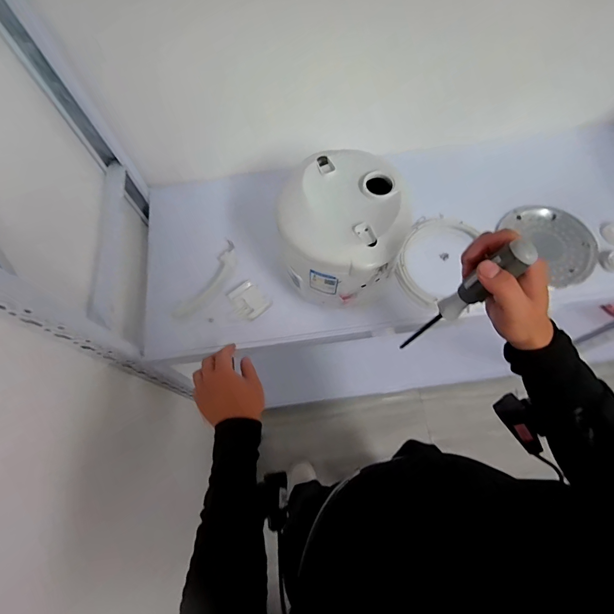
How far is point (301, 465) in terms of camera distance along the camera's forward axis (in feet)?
4.90

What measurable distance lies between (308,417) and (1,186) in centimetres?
130.7

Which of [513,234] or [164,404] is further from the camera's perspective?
[164,404]

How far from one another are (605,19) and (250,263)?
0.93 meters

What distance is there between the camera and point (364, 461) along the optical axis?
60.71 inches

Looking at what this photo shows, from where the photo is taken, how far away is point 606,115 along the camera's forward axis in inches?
34.47

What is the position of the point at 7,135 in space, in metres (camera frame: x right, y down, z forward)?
(-0.401, -0.230, 0.491)

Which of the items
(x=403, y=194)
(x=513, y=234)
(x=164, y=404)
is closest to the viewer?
(x=513, y=234)

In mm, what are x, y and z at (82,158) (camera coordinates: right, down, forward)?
(-396, -263, 648)

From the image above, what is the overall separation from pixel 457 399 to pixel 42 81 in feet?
5.08

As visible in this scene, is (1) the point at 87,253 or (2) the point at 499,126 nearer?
(1) the point at 87,253

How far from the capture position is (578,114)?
908 millimetres

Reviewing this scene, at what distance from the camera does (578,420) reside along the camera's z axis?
1.316ft

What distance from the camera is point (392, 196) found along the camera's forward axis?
1.747 ft

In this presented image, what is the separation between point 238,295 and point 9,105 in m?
0.42

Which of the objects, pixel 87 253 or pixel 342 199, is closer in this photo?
pixel 342 199

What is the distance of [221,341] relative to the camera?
0.73 m

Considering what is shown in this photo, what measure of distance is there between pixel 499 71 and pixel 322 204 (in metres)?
0.77

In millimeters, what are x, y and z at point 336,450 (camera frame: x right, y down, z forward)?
(124, 605, 1544)

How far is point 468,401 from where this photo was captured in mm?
1464

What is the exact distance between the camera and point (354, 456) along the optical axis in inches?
60.83

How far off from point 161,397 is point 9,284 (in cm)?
49.4

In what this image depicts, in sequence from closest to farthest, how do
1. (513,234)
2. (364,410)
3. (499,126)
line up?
(513,234), (499,126), (364,410)
